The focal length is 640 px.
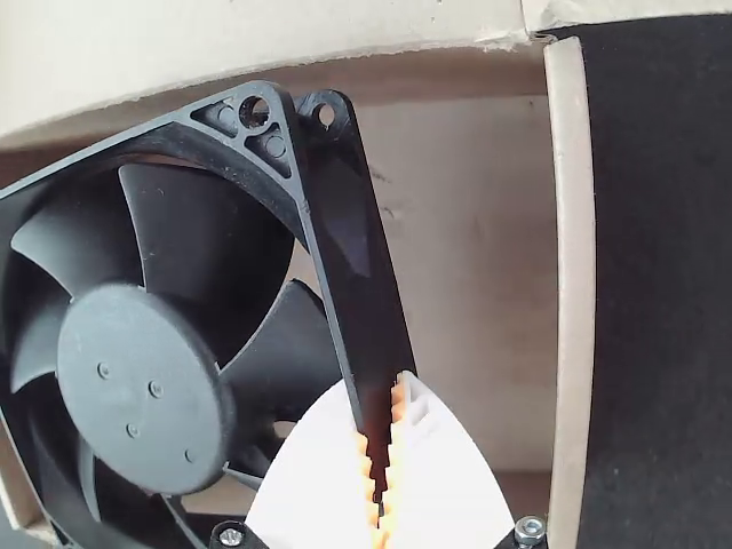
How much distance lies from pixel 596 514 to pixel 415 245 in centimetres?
11.3

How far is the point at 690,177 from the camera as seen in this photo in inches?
6.54

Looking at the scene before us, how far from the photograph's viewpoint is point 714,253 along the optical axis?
0.550 feet

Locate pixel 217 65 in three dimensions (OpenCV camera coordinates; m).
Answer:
(-0.030, -0.042, 0.110)

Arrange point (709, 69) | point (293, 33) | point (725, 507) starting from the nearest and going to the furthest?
point (293, 33)
point (709, 69)
point (725, 507)

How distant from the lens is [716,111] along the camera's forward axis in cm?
15.9

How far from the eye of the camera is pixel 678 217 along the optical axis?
0.170 metres

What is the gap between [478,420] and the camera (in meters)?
0.199

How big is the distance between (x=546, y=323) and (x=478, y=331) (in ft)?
0.070

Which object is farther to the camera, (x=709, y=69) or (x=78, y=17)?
(x=709, y=69)

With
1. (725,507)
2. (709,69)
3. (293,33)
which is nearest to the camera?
(293,33)

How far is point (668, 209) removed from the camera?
0.170 metres

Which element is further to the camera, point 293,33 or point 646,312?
point 646,312

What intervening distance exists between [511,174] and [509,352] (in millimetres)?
55

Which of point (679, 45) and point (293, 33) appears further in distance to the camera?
point (679, 45)

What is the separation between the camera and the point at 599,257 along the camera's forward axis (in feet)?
0.591

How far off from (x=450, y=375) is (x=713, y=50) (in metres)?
0.138

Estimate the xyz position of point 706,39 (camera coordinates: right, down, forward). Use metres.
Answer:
(0.103, -0.078, 0.155)

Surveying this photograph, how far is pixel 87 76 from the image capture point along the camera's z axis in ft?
0.396

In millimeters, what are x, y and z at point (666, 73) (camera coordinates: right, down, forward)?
(89, -65, 162)

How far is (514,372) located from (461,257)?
0.130 ft

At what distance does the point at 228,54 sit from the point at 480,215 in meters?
0.100

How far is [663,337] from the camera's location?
0.178 meters
